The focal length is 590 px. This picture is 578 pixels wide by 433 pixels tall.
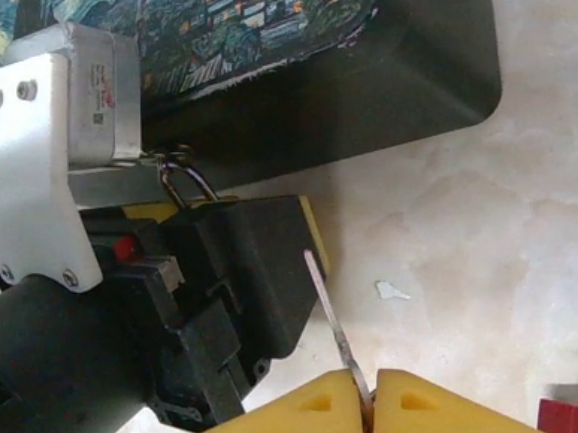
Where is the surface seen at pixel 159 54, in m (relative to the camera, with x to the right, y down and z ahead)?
(-0.044, -0.056, 0.204)

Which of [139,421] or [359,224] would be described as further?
[139,421]

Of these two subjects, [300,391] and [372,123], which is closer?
[300,391]

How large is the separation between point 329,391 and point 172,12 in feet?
0.520

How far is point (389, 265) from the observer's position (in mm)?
229

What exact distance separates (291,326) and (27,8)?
0.199 m

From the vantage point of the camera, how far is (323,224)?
255 mm

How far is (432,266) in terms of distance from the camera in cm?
21.6

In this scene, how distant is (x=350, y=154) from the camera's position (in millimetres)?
244

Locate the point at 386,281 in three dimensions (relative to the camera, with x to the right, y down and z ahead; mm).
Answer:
(38, 25, 229)

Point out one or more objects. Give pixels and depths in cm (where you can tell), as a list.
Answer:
- key (336,326)
- small red plug (562,418): 17.0 cm

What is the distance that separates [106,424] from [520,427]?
140 mm

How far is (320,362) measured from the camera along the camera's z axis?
24.5cm

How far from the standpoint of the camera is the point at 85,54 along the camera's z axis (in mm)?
173

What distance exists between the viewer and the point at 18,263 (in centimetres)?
18.8

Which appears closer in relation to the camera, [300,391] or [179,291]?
[300,391]

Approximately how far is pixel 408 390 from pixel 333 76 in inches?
4.16

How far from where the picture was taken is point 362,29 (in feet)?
0.483
